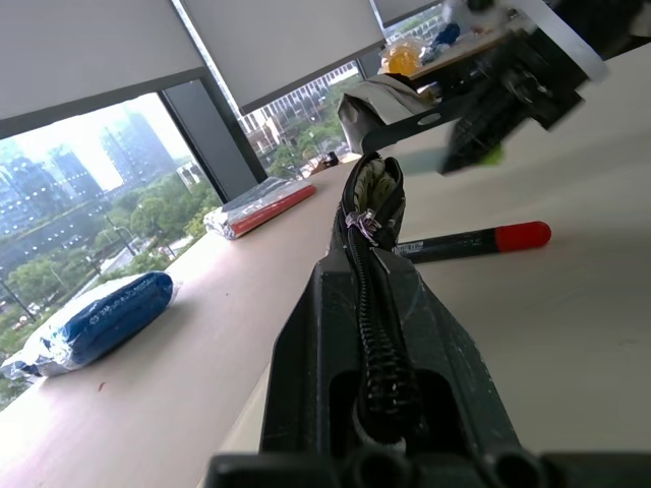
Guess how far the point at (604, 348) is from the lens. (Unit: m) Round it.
0.18 m
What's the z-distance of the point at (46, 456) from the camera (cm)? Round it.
33 cm
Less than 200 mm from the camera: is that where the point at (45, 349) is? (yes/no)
no
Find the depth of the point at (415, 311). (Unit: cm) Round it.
7 cm
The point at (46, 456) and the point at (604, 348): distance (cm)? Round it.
41 cm
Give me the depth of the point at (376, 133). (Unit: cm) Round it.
72 cm
